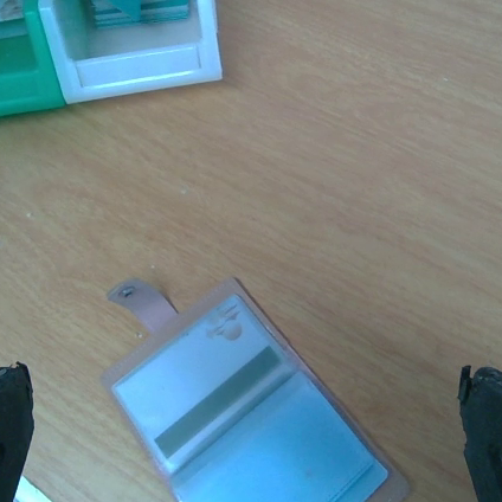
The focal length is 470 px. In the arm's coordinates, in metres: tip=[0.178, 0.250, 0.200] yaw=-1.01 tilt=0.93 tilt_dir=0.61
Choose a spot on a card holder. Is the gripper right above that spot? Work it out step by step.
Card holder: pixel (245, 422)
Where the gripper would land: (267, 442)
Offset right in the image ≈ -0.012 m
Offset up in the image ≈ 0.010 m
Image right, in the arm's axes = (cos(yaw), sin(yaw)) = (cos(-1.01), sin(-1.01)) = (0.532, -0.847)
Image up, in the arm's axes = (-sin(yaw), cos(yaw)) = (0.847, 0.532)
Move = offset right * image right + offset up * image up = -0.012 * (0.532, -0.847) + 0.010 * (0.847, 0.532) = (0.002, 0.015) m
Target = tip + move = (0.178, 0.250) + (0.002, 0.015) = (0.180, 0.265) m
Distance to move = sqrt(0.002^2 + 0.015^2) = 0.015 m
Lined up (within 0.02 m)? 0.015 < 0.02, so yes
